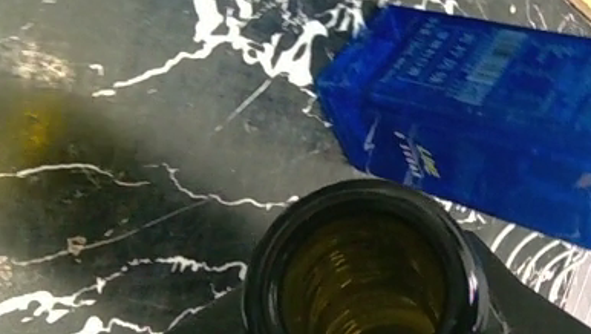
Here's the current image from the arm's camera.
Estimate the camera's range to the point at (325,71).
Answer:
28.2cm
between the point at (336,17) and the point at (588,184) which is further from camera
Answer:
the point at (336,17)
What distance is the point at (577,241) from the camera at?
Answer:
23.0cm
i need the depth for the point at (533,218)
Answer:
24.0cm
